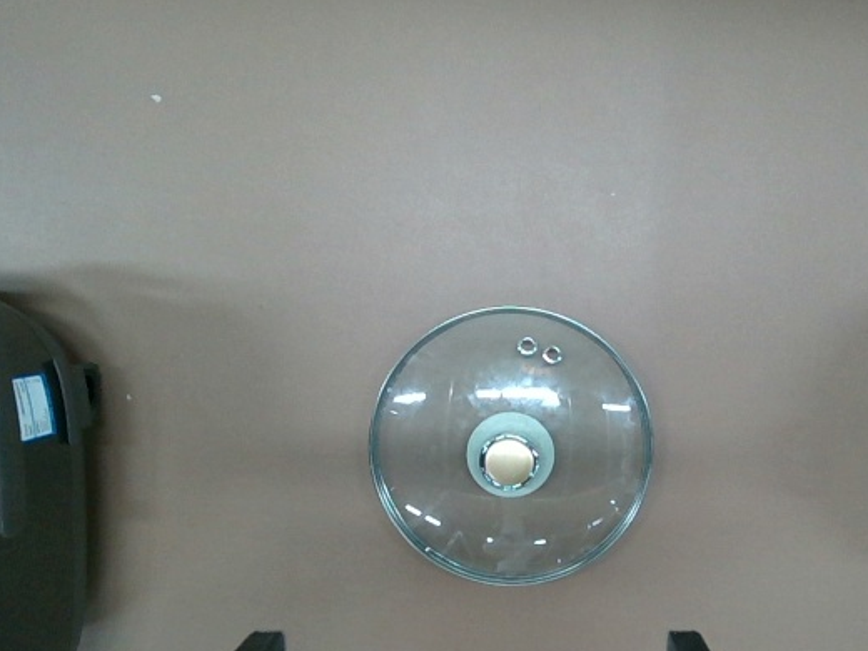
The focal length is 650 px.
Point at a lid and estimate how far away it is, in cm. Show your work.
Position in the image: (511, 426)
Endpoints: (371, 445), (651, 445)
Size in pixels = 651 - 371 = 280 px
True size: about 23.9 cm
Distance = focal length * true size / size in pixels = 650 * 23.9 / 280 = 55.5 cm
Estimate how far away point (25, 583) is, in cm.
45.6
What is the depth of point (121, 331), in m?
0.541
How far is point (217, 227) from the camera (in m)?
0.529
